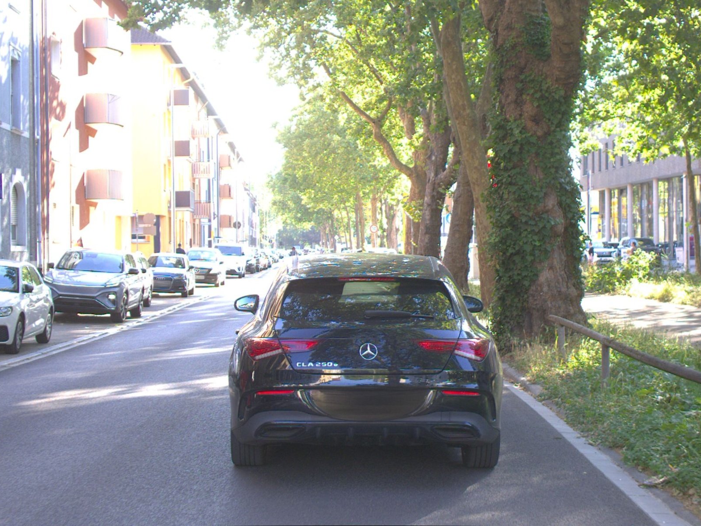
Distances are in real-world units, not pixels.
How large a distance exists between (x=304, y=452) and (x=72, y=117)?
42066 millimetres

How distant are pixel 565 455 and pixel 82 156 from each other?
42.2 metres

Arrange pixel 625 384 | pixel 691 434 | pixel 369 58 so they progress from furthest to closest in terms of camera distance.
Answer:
1. pixel 369 58
2. pixel 625 384
3. pixel 691 434

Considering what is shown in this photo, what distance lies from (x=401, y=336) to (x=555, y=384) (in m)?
7.43

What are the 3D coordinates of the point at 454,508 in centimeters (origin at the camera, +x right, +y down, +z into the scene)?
(61, 143, 884)

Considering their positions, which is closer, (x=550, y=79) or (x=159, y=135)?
(x=550, y=79)

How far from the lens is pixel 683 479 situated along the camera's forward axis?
9.24 metres

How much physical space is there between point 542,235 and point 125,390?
6.04 metres

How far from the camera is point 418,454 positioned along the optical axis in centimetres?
909

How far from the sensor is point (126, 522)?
8.31 metres

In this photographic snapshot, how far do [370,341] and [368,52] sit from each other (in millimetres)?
51856

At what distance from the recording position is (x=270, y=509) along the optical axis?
866 cm

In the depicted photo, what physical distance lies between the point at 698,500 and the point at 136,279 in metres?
25.1

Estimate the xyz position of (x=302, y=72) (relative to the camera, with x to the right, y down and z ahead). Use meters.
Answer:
(-1.80, -7.13, 56.54)

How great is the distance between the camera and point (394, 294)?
30.4 feet

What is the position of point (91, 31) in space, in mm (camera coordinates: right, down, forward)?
(-9237, -8206, 53552)

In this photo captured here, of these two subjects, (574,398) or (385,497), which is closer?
(385,497)

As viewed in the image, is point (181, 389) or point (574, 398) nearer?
point (574, 398)

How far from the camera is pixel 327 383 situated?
28.9ft

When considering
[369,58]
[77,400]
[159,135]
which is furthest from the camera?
[159,135]

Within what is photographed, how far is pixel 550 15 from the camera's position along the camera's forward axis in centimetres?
1914

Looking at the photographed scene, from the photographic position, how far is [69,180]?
49.2m

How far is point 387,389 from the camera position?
28.7 feet
